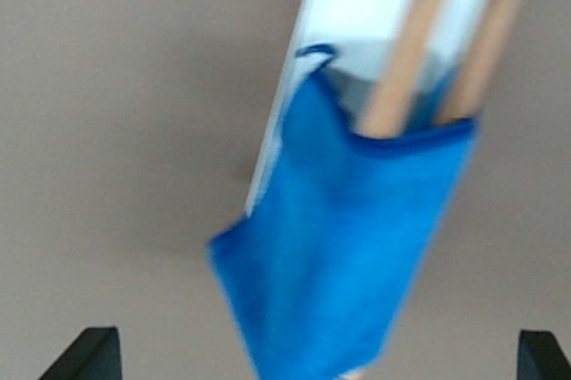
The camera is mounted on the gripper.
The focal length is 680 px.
Q1. So is the rods @ 408,40 left of the fingers, or right of them?
A1. right

Q2. how far do the fingers have to go forward to get to the towel @ 337,231
In centimeters, please. A rough figure will do. Say it as you would aloud.
A2. fifteen centimetres

Q3. What distance separates the rods @ 408,40 from the camera in centimeters? A rough figure will do. Say it as you would aloud.
A3. twenty-nine centimetres

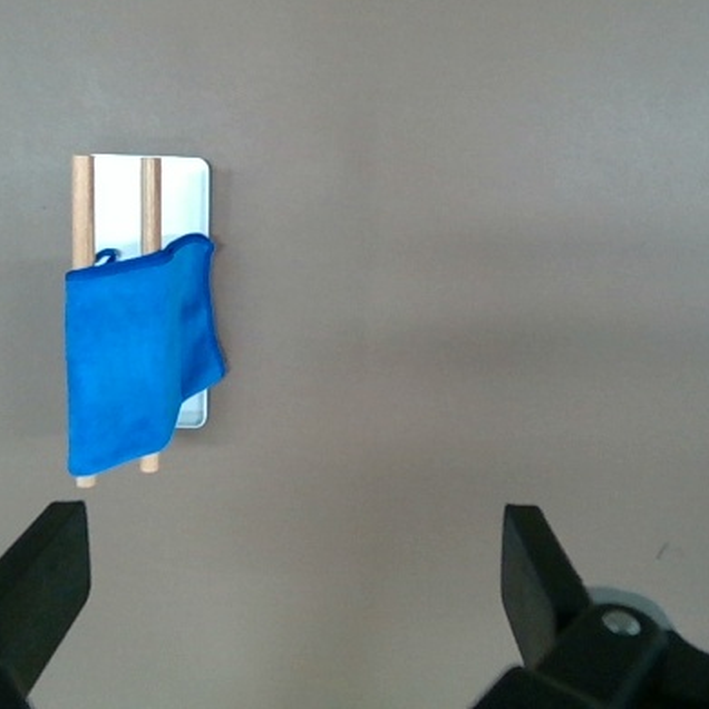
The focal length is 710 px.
Q4. So is the rods @ 82,193 left of the fingers, or right of them?
A4. left

Q5. how far do the fingers have to go forward to get to the rods @ 82,193
In centimeters, please. A rough figure will do. Say it as you would aloud.
A5. thirty-three centimetres

